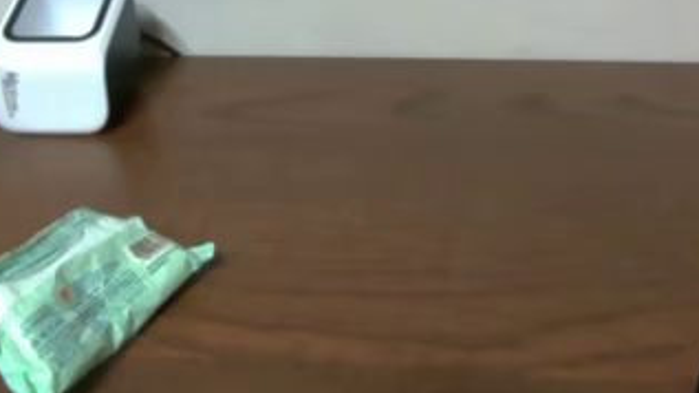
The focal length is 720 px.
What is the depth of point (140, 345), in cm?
33.1
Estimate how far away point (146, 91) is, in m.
0.566
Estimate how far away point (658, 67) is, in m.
0.572
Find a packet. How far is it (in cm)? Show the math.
Position in the image: (67, 294)
Edges: (35, 234), (130, 339)
Span in pixels = √((130 - 35)² + (339 - 234)²) = 142 px
True span ≈ 6.7 cm
Distance = focal length × true span / span in pixels = 720 × 6.7 / 142 = 34.0 cm
